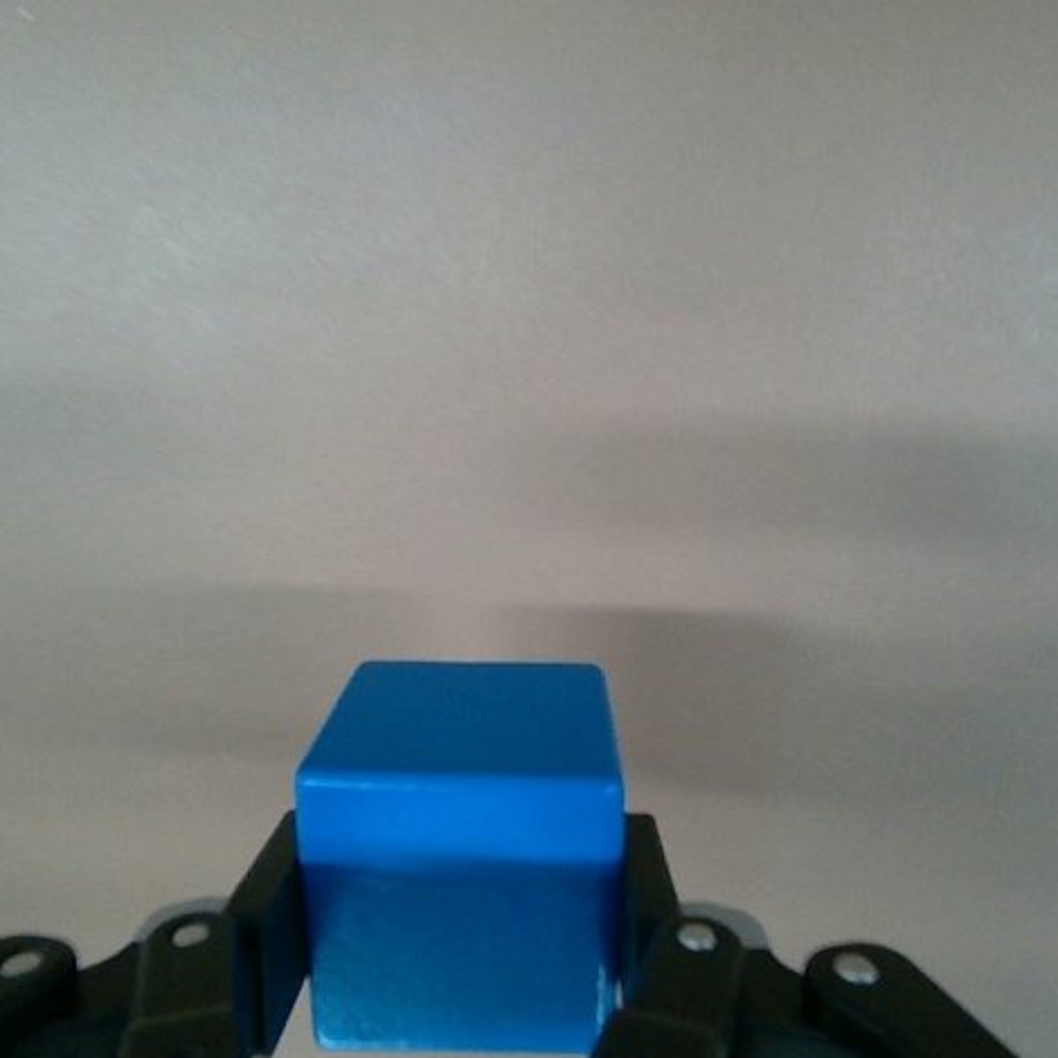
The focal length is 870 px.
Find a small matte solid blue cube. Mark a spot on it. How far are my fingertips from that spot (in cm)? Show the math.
Where the fingertips would meet: pixel (475, 860), depth ≈ 16.4 cm
Small matte solid blue cube: pixel (460, 786), depth ≈ 12.9 cm
Forward = object depth − fingertip depth = 12.9 − 16.4 = -3.5 cm
Right of the fingertips ≈ 0.0 cm
Down from the fingertips ≈ -2.4 cm
Distance = √(forward² + right² + down²) = √((-3.5)² + 0.0² + (-2.4)²) = 4.2 cm
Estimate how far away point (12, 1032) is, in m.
0.098
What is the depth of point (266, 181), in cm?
24.3
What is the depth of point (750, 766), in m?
0.273
